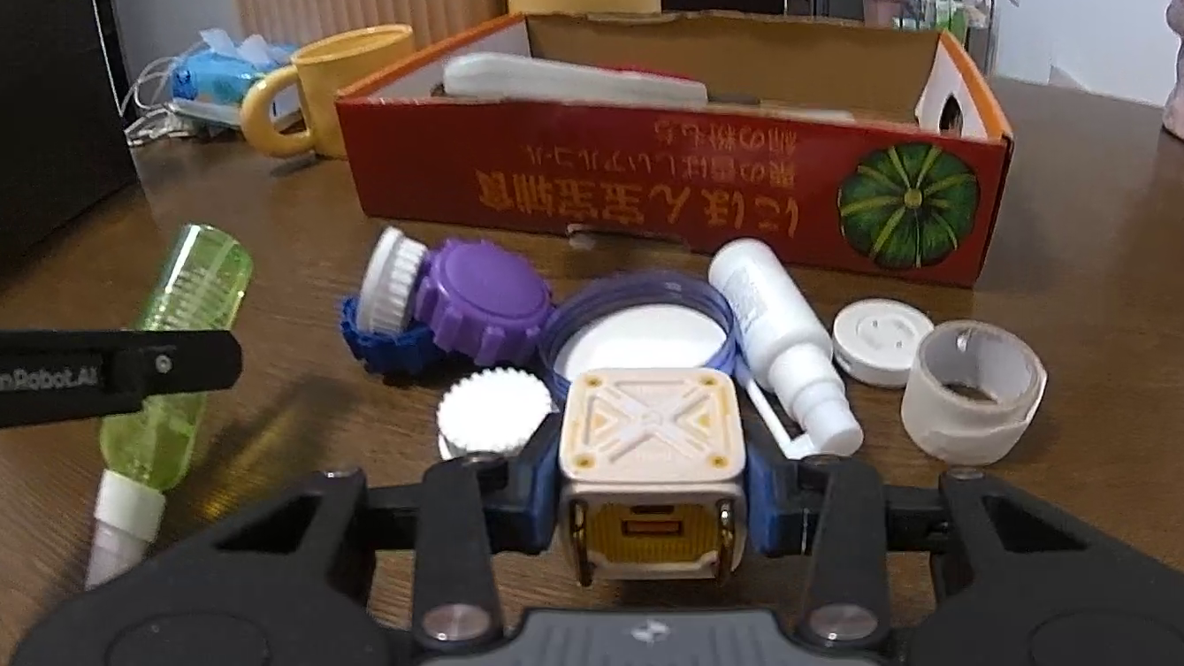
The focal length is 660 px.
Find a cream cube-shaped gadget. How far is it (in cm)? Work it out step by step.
Location: (653, 444)
Opposite edges: (564, 477), (741, 476)
Span in pixels = √((741 − 564)² + (477 − 476)²) = 177 px
Real span ≈ 3.1 cm
Depth = focal length × real span ÷ span in pixels = 660 × 3.1 ÷ 177 = 11.6 cm
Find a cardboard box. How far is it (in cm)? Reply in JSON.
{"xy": [898, 192], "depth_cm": 25.1}
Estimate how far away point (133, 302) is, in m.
0.284
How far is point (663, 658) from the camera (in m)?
0.052
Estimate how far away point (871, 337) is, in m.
0.229
